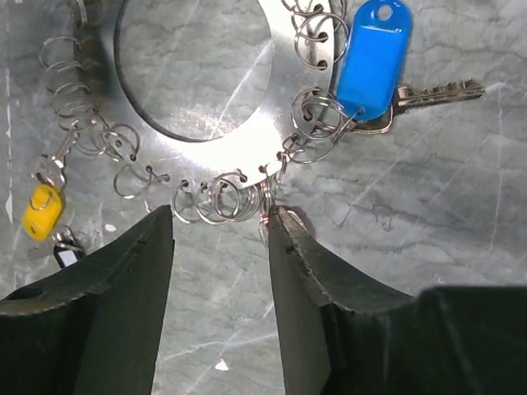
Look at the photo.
> Suppose a bug flipped the camera feed horizontally. Would the blue-tagged key at x=380, y=30 then show up to the left or right of the yellow-tagged key at x=46, y=202?
left
> In Hebrew reading order, which of the yellow-tagged key at x=46, y=202 or the blue-tagged key at x=380, y=30 would be read first?
the blue-tagged key
> If you slide a sheet of paper down over the printed photo from its top edge, which of the blue-tagged key at x=380, y=30 or the yellow-tagged key at x=46, y=202 gets hidden first?
the blue-tagged key
> Which side of the photo, bottom or top, should a crop start from so that the yellow-tagged key at x=46, y=202 disappears before the blue-tagged key at x=380, y=30?
bottom
